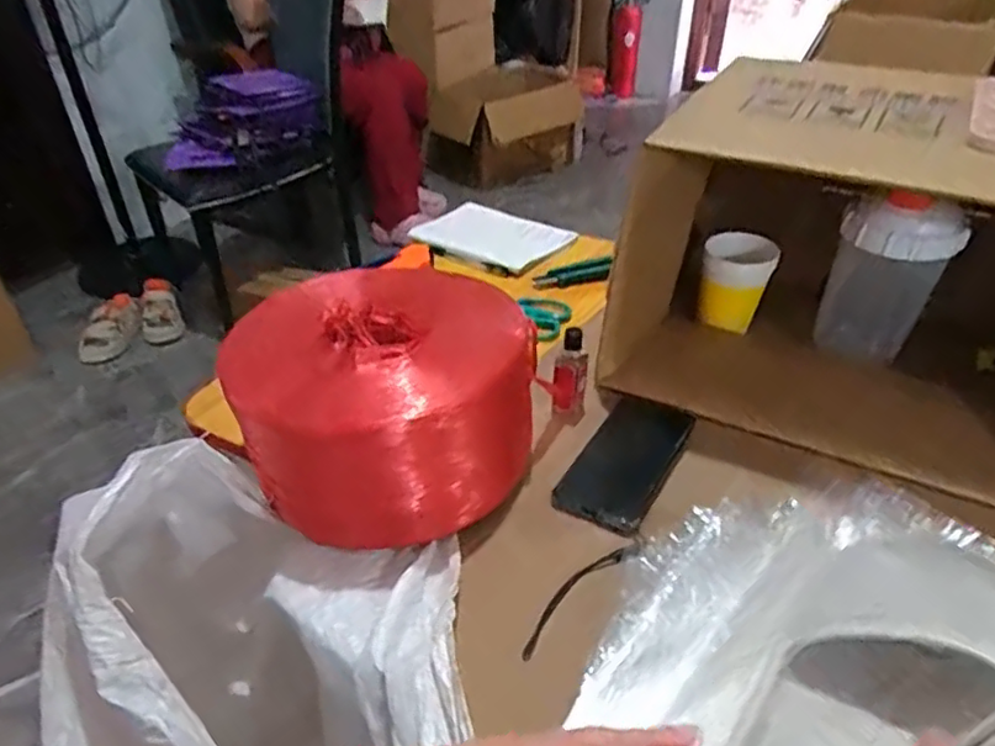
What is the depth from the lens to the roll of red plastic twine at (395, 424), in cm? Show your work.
Edges: (215, 376), (536, 376)
Physical span parallel to the image plane ≈ 29.2 cm
Apparent span = 536 − 215 = 321 px
Focal length ≈ 720 px
Depth = focal length × physical span / apparent span = 720 × 29.2 / 321 = 65.5 cm
